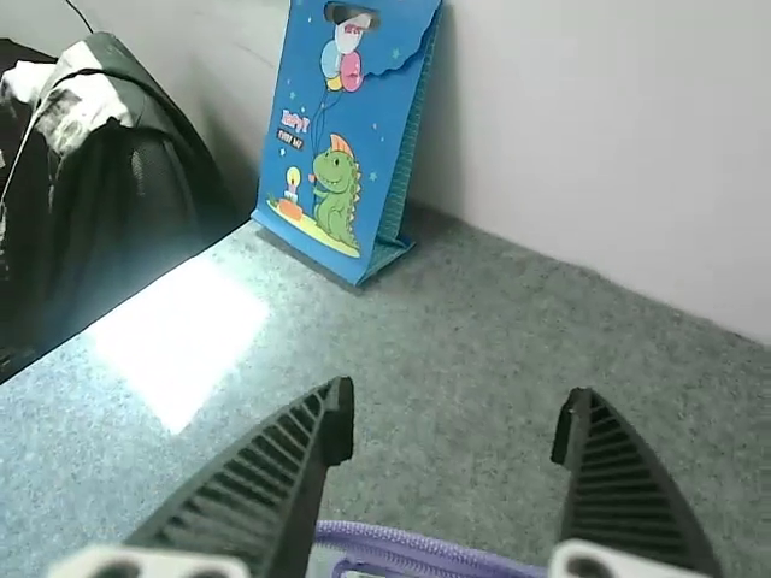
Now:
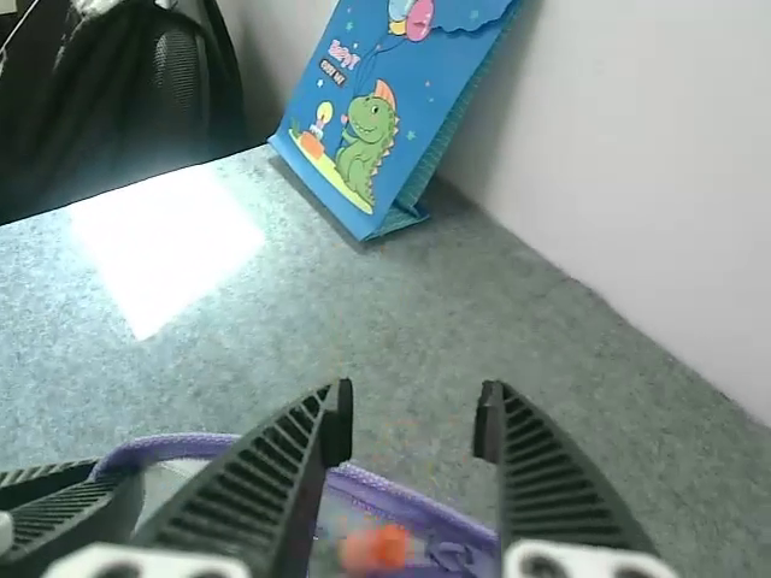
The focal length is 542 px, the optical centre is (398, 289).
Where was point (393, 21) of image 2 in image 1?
[328, 79]
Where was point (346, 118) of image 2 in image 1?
[313, 177]
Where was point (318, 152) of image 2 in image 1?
[297, 214]
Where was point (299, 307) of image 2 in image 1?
[314, 362]
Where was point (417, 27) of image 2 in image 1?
[351, 78]
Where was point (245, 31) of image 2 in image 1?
[211, 122]
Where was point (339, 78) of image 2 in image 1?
[297, 143]
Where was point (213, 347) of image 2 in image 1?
[244, 421]
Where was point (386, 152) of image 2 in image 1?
[356, 197]
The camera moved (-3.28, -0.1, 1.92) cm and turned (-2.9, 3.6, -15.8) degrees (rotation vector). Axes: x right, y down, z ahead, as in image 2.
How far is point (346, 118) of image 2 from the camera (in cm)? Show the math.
Same point in image 1: (313, 177)
Lens distortion: small
Corrected for the turn = (313, 177) rotated by (2.9, -3.6, 15.8) degrees = (315, 123)
Parallax in x = 315 - 346 = -31 px
Pixels from centre = 315 - 398 = -83 px
Depth = (focal length × move right - pixels from centre × move ahead) / parallax = (542 × (-3.28) - (-83) × 1.92) / (-31) = (-1777.76 - (-159.36)) / (-31) = -1618.4 / (-31) = 52.2 cm
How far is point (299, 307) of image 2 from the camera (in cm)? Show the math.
Same point in image 1: (314, 362)
Lens distortion: small
Corrected for the turn = (314, 362) rotated by (2.9, -3.6, 15.8) degrees = (266, 305)
Parallax in x = 266 - 299 = -33 px
Pixels from centre = 266 - 398 = -132 px
Depth = (focal length × move right - pixels from centre × move ahead) / parallax = (542 × (-3.28) - (-132) × 1.92) / (-33) = (-1777.76 - (-253.44)) / (-33) = -1524.32 / (-33) = 46.2 cm
